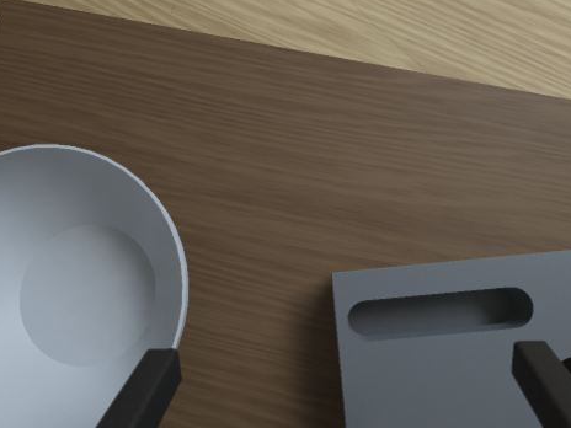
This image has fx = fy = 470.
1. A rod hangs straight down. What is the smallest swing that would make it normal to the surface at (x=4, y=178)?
63 deg.
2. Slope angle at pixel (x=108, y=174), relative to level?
63 deg.
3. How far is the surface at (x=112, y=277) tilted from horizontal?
0 deg.
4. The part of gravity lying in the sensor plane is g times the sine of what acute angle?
12 deg.
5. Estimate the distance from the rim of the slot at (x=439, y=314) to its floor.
2 centimetres.
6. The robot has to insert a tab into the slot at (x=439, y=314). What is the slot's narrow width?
2 centimetres.
